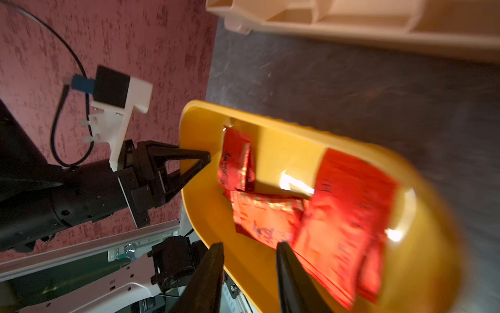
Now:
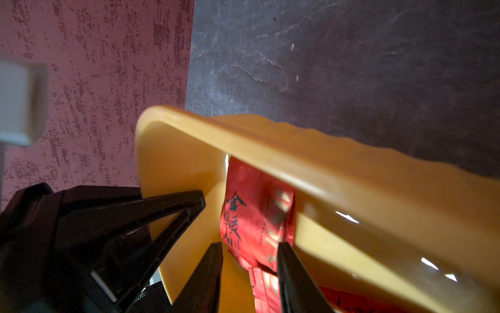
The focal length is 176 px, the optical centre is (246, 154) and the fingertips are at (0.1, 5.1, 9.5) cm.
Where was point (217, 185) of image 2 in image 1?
[217, 153]
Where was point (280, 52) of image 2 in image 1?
[262, 77]
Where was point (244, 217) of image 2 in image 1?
[230, 162]
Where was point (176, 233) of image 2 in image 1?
[194, 171]
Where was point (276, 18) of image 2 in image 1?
[261, 57]
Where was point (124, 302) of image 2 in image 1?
[168, 195]
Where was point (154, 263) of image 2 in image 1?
[181, 183]
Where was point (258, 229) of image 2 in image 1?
[236, 167]
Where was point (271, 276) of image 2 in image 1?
[241, 192]
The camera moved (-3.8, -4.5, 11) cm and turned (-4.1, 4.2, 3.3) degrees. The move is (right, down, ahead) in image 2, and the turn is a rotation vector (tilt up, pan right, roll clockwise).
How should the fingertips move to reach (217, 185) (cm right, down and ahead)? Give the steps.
Same point in image 1: (217, 153)
Lens distortion: small
With the camera's turn undone = (217, 153) rotated by (4.1, -4.2, -3.3) degrees = (203, 142)
Shift in y = 142 - 185 = -43 px
Pixels from centre = 142 - 154 = -12 px
Depth = (focal length * move down - pixels from centre * move ahead) / shift = (176 * (-4.5) - (-12) * 11) / (-43) = (-792 - (-132)) / (-43) = -660 / (-43) = 15.3 cm
Right of the camera = (x - centre x) * depth / focal length = (217 - 246) * 15.3 / 176 = -2.5 cm
Down from the camera = (y - centre y) * depth / focal length = (185 - 154) * 15.3 / 176 = 2.7 cm
From the fingertips = (right, down, depth) - fingertips = (-2.5, 2.7, 15.3) - (0.1, 5.1, 9.5) = (-2.6, -2.4, 5.8) cm
Between the fingers? no
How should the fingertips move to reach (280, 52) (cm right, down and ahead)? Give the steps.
Same point in image 1: (262, 77)
Lens distortion: small
With the camera's turn undone = (262, 77) rotated by (4.1, -4.2, -3.3) degrees = (244, 61)
Shift in x = 244 - 280 = -36 px
Pixels from centre = 244 - 246 = -2 px
Depth = (focal length * move right - pixels from centre * move ahead) / shift = (176 * (-3.8) - (-2) * 11) / (-36) = (-668.8 - (-22)) / (-36) = -646.8 / (-36) = 18.0 cm
Right of the camera: about 3.4 cm
Down from the camera: about -9.7 cm
From the fingertips = (right, down, depth) - fingertips = (3.4, -9.7, 18.0) - (0.1, 5.1, 9.5) = (3.3, -14.8, 8.5) cm
Between the fingers? no
